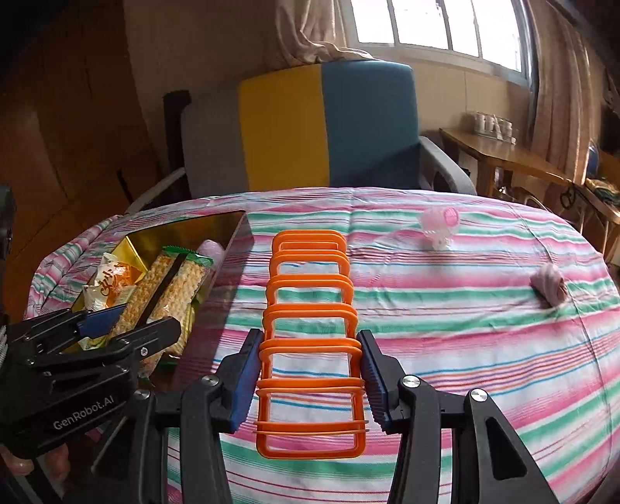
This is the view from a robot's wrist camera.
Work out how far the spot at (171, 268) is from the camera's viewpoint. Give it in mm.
158 mm
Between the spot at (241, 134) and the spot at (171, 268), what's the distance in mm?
992 mm
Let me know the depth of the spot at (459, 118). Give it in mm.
877 mm
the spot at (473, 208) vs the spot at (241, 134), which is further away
the spot at (241, 134)
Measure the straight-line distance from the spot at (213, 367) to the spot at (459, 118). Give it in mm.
1440 mm
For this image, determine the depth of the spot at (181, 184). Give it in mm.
1120 mm
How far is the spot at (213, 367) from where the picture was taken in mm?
211 mm
